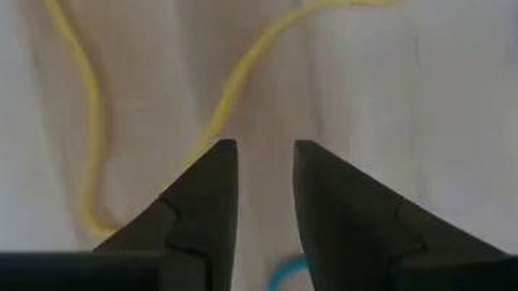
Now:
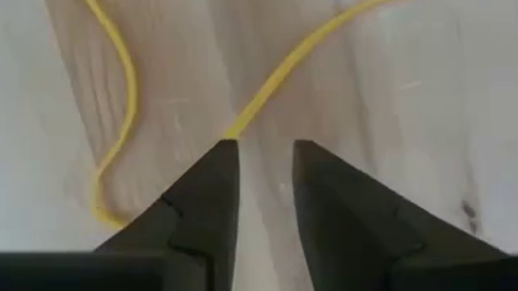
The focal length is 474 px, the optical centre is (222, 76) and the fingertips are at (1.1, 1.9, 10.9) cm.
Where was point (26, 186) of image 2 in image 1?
out of view
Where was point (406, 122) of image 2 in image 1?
[362, 132]
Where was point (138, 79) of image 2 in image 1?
[99, 82]
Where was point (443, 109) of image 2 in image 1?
[398, 122]
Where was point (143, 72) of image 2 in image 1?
[104, 76]
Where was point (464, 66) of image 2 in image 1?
[421, 81]
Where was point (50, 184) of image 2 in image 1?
[15, 181]
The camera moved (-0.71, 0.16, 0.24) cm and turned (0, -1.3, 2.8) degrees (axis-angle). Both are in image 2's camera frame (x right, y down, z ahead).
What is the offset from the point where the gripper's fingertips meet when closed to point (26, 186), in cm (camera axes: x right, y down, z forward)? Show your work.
Match in image 1: out of view, so can't triangulate
Depth ~ 14.2 cm
Right of the camera = (x - centre x) * depth / focal length = (26 - 222) * 14.2 / 474 = -5.9 cm
Down from the camera = (y - centre y) * depth / focal length = (186 - 76) * 14.2 / 474 = 3.3 cm
Offset = (right, down, depth) - fingertips = (-5.9, 3.3, 14.2) - (1.1, 1.9, 10.9) = (-7.0, 1.4, 3.3) cm
Between the fingers? no
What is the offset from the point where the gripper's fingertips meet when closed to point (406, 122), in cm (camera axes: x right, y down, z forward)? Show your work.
Match in image 1: (362, 132)
Lens distortion: small
Corrected for the turn = (362, 132) rotated by (0, 1.3, -2.8) degrees = (376, 125)
Disparity in x = 376 - 406 = -30 px
Pixels from centre = 376 - 222 = 154 px
Depth = (focal length * move right - pixels from centre * move ahead) / disparity = (474 * (-0.71) - 154 * 0.24) / (-30) = (-336.54 - 36.96) / (-30) = -373.5 / (-30) = 12.4 cm
Right of the camera = (x - centre x) * depth / focal length = (406 - 222) * 12.4 / 474 = 4.8 cm
Down from the camera = (y - centre y) * depth / focal length = (122 - 76) * 12.4 / 474 = 1.2 cm
Offset = (right, down, depth) - fingertips = (4.8, 1.2, 12.4) - (1.1, 1.9, 10.9) = (3.7, -0.7, 1.5) cm
Between the fingers? no
